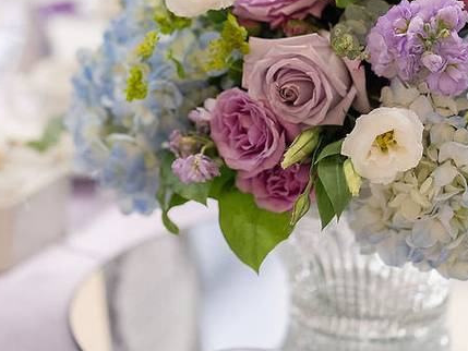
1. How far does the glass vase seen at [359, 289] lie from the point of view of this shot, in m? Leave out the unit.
1.34
